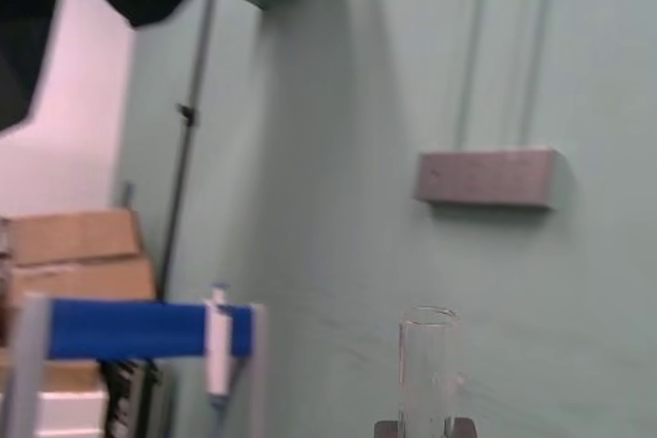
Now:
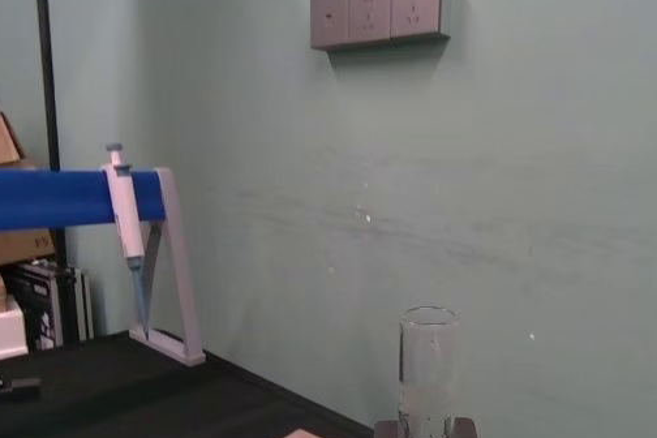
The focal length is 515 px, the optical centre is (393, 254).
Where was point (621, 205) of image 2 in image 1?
out of view
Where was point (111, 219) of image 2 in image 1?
[202, 353]
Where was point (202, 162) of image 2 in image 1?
[295, 284]
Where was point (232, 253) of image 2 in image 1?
[308, 378]
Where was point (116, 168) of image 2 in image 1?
[217, 306]
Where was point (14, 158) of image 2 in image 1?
[133, 251]
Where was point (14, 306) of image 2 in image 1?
[100, 388]
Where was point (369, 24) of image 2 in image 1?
[474, 187]
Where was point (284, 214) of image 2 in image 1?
[365, 351]
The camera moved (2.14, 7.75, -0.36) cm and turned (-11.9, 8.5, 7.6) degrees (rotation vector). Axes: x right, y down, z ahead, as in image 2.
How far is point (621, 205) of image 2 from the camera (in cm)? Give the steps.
In image 1: out of view, so can't triangulate
Estimated depth: about 66.2 cm
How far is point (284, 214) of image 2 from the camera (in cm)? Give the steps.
In image 1: (365, 351)
Lens distortion: small
Corrected for the turn = (365, 351) rotated by (11.9, -8.5, -7.6) degrees = (294, 252)
Shift in y = 252 - 214 = 38 px
Pixels from centre = 252 - 254 = -2 px
Depth = (focal length * move down - pixels from centre * move ahead) / shift = (515 * 7.75 - (-2) * (-0.36)) / 38 = (3991.25 - 0.72) / 38 = 3990.53 / 38 = 105.0 cm
